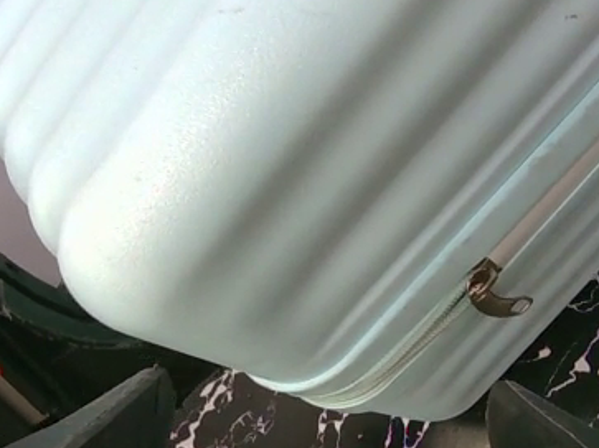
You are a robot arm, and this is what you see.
**Question:** Give the horizontal offset in the image from the fingertips to the zipper teeth at (391, 366). Use cm.
**Answer:** right 2.7

**Question:** The luggage at (325, 152): how far in front of the fingers, along the direction the hand points? Use cm. Digits only.
**Answer:** 7.3

**Question:** Sideways move to line up with the luggage at (325, 152), please. Use cm.
**Answer:** right 0.1

